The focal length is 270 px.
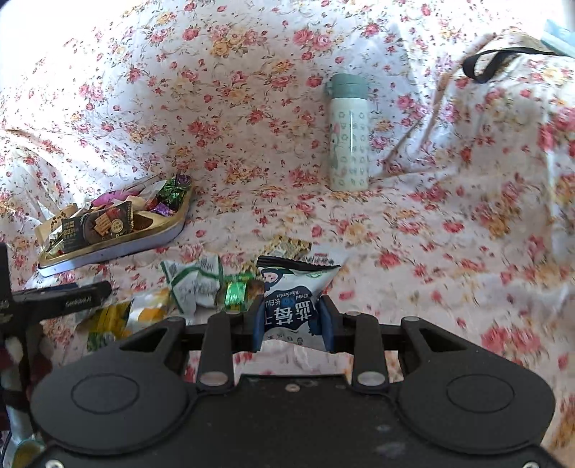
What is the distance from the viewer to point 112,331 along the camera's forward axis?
196mm

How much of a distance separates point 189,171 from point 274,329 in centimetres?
44.3

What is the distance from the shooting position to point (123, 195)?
388mm

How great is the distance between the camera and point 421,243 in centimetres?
27.7

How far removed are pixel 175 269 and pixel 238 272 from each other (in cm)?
6.6

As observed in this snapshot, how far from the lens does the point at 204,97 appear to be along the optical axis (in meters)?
0.36

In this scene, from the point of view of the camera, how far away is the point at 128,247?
12.12 inches

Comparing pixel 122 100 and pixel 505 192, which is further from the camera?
pixel 122 100

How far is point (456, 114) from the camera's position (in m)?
0.30

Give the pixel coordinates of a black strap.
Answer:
(496, 61)

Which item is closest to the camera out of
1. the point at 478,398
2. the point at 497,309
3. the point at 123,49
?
the point at 478,398

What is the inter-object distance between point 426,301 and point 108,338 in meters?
0.29

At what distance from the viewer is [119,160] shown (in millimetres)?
442

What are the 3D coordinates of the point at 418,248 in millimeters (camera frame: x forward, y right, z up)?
(273, 136, -13)

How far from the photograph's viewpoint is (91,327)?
198mm

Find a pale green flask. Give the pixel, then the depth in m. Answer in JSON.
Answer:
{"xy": [349, 137], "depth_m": 0.374}

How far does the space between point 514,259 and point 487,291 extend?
2.07 inches

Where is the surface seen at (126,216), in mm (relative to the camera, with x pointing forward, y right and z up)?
(323, -236, 27)

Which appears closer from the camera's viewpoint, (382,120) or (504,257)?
(504,257)
